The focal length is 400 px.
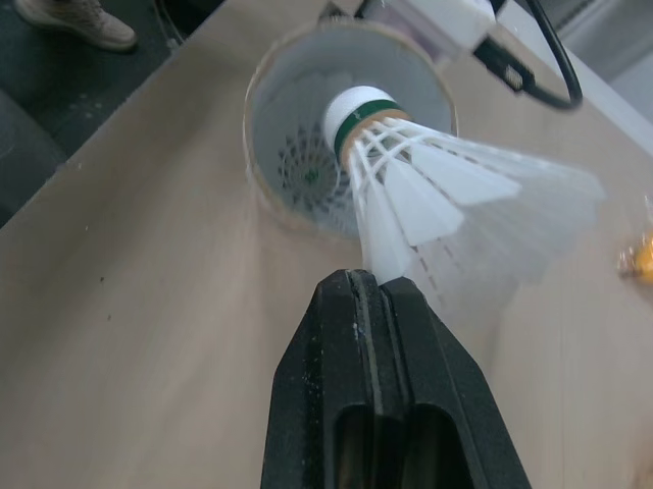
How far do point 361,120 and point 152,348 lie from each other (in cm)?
14.5

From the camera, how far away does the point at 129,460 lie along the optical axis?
0.551 feet

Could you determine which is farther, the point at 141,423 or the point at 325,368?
the point at 141,423

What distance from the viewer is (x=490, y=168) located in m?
0.097

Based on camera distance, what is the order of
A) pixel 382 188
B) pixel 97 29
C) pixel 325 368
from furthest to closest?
1. pixel 97 29
2. pixel 382 188
3. pixel 325 368

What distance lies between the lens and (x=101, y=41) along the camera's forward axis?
0.996 metres

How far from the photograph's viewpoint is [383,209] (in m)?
0.098

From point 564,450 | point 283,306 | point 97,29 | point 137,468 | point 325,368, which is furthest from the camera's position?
point 97,29

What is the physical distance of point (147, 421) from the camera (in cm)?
17.7

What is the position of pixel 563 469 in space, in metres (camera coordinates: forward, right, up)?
(0.288, 0.171, -0.161)

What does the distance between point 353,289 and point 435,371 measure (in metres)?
0.022

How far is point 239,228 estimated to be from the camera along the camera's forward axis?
23.6cm

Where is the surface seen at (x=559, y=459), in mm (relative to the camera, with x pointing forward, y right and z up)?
(289, 169, -156)

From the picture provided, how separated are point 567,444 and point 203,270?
29.5 cm

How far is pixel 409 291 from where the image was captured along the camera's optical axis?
0.076 meters

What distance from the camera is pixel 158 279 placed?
0.666 feet

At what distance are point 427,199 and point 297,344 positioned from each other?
0.048 metres

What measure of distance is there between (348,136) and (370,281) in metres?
0.060

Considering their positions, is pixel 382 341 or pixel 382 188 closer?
pixel 382 341

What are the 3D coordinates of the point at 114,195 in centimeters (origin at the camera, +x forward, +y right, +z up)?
(20.9, -11.2, 2.7)

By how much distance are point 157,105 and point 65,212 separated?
0.088m

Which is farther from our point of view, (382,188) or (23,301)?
(23,301)

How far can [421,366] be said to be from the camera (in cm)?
6.1
